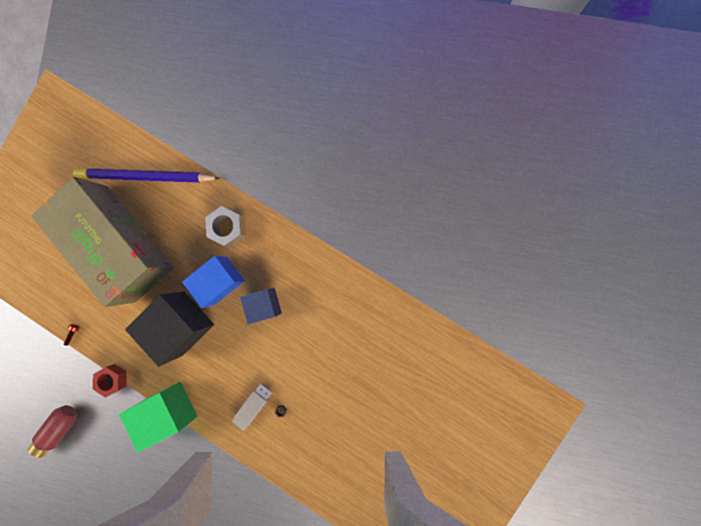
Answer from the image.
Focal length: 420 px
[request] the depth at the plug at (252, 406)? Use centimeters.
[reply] Approximately 39 centimetres.
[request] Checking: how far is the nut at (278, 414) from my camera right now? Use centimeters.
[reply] Approximately 39 centimetres.
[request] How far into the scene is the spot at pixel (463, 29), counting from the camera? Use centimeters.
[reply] Approximately 39 centimetres.
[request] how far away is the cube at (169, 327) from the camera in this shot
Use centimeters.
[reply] Approximately 36 centimetres.
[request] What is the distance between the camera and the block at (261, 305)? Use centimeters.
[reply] Approximately 37 centimetres.
